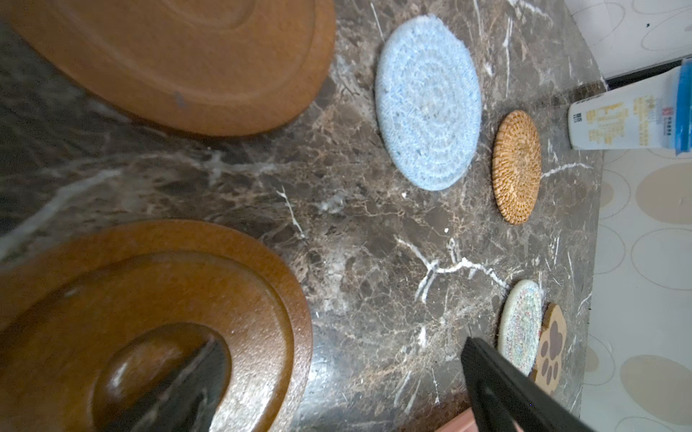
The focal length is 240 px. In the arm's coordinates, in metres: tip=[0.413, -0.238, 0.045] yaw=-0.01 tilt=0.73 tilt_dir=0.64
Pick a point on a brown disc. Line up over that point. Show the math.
Brown disc: pixel (207, 66)
Spot straight below the gripper: (313, 327)
Gap right in the image ≈ -0.041 m
Gap up in the image ≈ 0.101 m
Image right, in the arm's axes = (cos(yaw), sin(yaw)) = (cos(-0.01), sin(-0.01)) = (1.000, -0.010)
Image up, in the arm's axes = (-sin(yaw), cos(yaw)) = (0.010, 1.000)
Move = gap right · image right + gap up · image up = -0.041 · (1.000, -0.010) + 0.101 · (0.010, 1.000) = (-0.040, 0.101) m
New position = tip + move = (0.413, -0.238) + (-0.040, 0.101) = (0.373, -0.137) m
Length of the move = √((-0.040)² + 0.101²) = 0.109 m
Lined up before the move (within 0.02 m)? 0.109 ≥ 0.02, so no
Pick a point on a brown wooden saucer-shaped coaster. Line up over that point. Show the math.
Brown wooden saucer-shaped coaster: pixel (517, 144)
Spot straight below the gripper: (313, 327)
Gap right in the image ≈ 0.229 m
Gap up in the image ≈ 0.108 m
Image right, in the arm's axes = (cos(yaw), sin(yaw)) = (cos(-0.01), sin(-0.01)) = (1.000, -0.010)
Image up, in the arm's axes = (-sin(yaw), cos(yaw)) = (0.010, 1.000)
Move = gap right · image right + gap up · image up = 0.229 · (1.000, -0.010) + 0.108 · (0.010, 1.000) = (0.230, 0.106) m
New position = tip + move = (0.413, -0.238) + (0.230, 0.106) = (0.643, -0.132) m
Length of the move = √(0.230² + 0.106²) = 0.253 m
Lined up before the move (within 0.02 m)? 0.253 ≥ 0.02, so no
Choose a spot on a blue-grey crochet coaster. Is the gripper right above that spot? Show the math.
Blue-grey crochet coaster: pixel (426, 81)
Spot straight below the gripper: (313, 327)
Gap right in the image ≈ 0.084 m
Gap up in the image ≈ 0.128 m
Image right, in the arm's axes = (cos(yaw), sin(yaw)) = (cos(-0.01), sin(-0.01)) = (1.000, -0.010)
Image up, in the arm's axes = (-sin(yaw), cos(yaw)) = (0.010, 1.000)
Move = gap right · image right + gap up · image up = 0.084 · (1.000, -0.010) + 0.128 · (0.010, 1.000) = (0.085, 0.127) m
New position = tip + move = (0.413, -0.238) + (0.085, 0.127) = (0.498, -0.111) m
Length of the move = √(0.085² + 0.127²) = 0.153 m
Lined up (within 0.02 m)? 0.153 ≥ 0.02, so no
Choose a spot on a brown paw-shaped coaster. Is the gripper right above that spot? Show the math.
Brown paw-shaped coaster: pixel (546, 372)
Spot straight below the gripper: (313, 327)
Gap right in the image ≈ 0.354 m
Gap up in the image ≈ -0.160 m
Image right, in the arm's axes = (cos(yaw), sin(yaw)) = (cos(-0.01), sin(-0.01)) = (1.000, -0.010)
Image up, in the arm's axes = (-sin(yaw), cos(yaw)) = (0.010, 1.000)
Move = gap right · image right + gap up · image up = 0.354 · (1.000, -0.010) + (-0.160) · (0.010, 1.000) = (0.352, -0.164) m
New position = tip + move = (0.413, -0.238) + (0.352, -0.164) = (0.765, -0.402) m
Length of the move = √(0.352² + (-0.164)²) = 0.388 m
Lined up (within 0.02 m)? 0.388 ≥ 0.02, so no
